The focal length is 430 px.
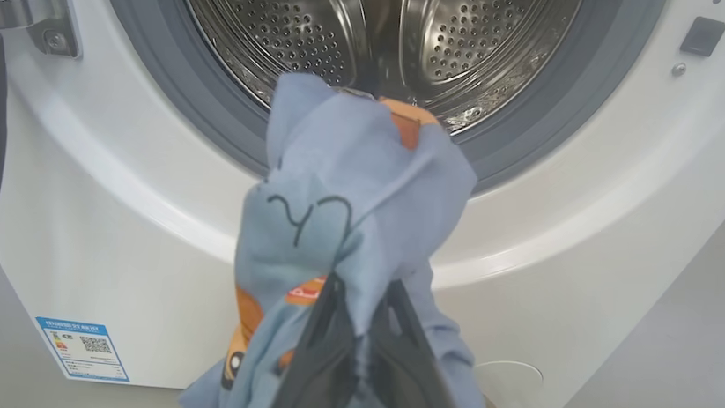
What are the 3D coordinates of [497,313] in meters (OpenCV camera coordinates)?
(0.123, 0.100, 0.391)

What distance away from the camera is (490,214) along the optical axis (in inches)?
13.80

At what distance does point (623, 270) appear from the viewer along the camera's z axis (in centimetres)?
35.7

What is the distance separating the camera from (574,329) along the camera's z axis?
1.313 ft

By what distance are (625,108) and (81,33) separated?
0.363 meters

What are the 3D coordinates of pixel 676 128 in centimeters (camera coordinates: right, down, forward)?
(22.3, -5.4, 29.5)

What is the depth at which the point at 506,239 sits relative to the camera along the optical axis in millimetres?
360

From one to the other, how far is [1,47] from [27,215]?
140mm

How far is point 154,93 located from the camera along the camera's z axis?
28.4cm

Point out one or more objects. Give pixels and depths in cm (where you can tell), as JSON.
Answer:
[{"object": "washing machine", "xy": [588, 246], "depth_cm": 34.5}, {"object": "cloth", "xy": [348, 184]}]

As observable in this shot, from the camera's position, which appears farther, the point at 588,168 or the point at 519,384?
the point at 519,384

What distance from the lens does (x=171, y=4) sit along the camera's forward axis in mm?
279

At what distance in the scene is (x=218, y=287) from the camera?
1.196ft

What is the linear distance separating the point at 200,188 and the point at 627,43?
31.3cm

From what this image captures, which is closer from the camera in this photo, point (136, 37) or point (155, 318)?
point (136, 37)

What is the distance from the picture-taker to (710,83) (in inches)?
10.76

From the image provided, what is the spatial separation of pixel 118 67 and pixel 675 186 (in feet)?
1.308
